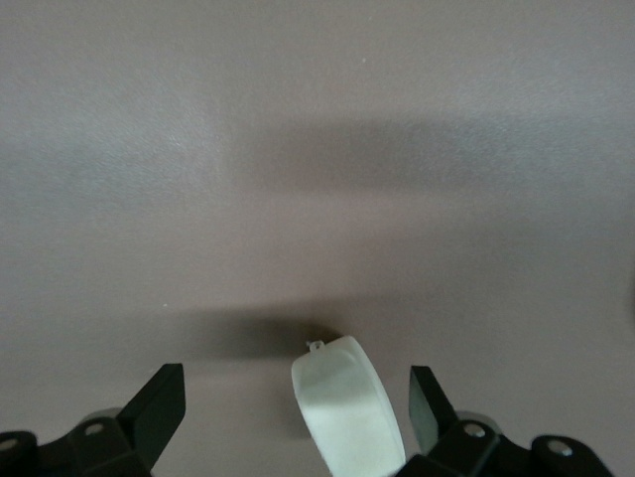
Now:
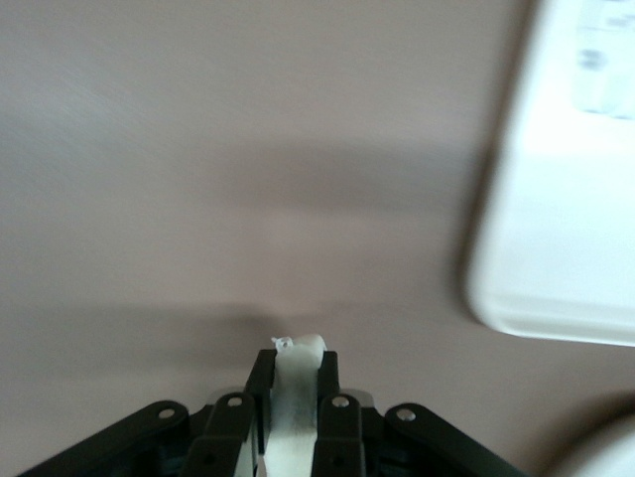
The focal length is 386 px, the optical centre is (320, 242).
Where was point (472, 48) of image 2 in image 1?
out of view
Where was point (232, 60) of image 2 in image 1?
[430, 124]
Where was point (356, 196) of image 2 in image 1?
[546, 236]
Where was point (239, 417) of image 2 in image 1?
on the gripper
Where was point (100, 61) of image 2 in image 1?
[315, 141]
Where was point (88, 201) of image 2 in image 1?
[304, 267]
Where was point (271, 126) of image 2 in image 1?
[466, 180]
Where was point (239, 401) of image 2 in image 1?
on the gripper
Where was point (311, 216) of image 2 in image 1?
[502, 259]
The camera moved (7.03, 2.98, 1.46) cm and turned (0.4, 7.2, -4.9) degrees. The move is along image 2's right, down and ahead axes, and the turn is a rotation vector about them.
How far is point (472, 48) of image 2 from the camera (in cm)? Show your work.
Same point in image 1: out of view, so can't triangulate
Depth ≈ 18.3 cm
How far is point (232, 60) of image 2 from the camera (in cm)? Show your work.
Same point in image 1: (430, 124)
Lens distortion: small
Corrected for the turn = (430, 124) rotated by (-0.4, -7.2, 4.9) degrees = (388, 138)
Disparity in x = 388 − 232 = 156 px
Pixels from centre = 388 − 320 = 68 px
Depth = (focal length × move right − pixels from centre × move ahead) / disparity = (386 × 7.03 − 68 × 1.46) / 156 = (2713.58 − 99.28) / 156 = 2614.3 / 156 = 16.8 cm
